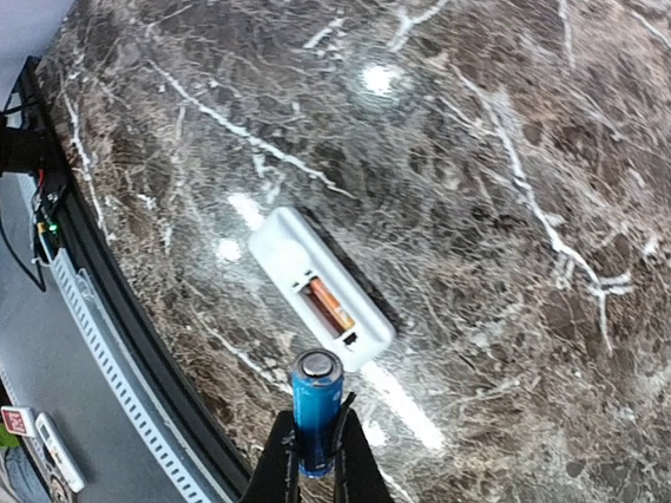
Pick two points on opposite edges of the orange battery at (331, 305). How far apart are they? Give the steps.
Physical span: about 4.5 cm
Endpoints: (312, 279), (350, 329)
Span in the image = sqrt((350 - 312)^2 + (329 - 279)^2) = 63 px
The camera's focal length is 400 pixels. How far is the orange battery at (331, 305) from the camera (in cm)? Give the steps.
Distance from the camera = focal length * physical span / span in the image = 400 * 4.5 / 63 = 28.6 cm
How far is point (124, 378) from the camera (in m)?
0.404
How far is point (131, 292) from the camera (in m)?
0.399
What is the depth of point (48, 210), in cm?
46.4
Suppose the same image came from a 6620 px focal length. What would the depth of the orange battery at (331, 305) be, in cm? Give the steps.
Distance from the camera = focal length * physical span / span in the image = 6620 * 4.5 / 63 = 472.9 cm
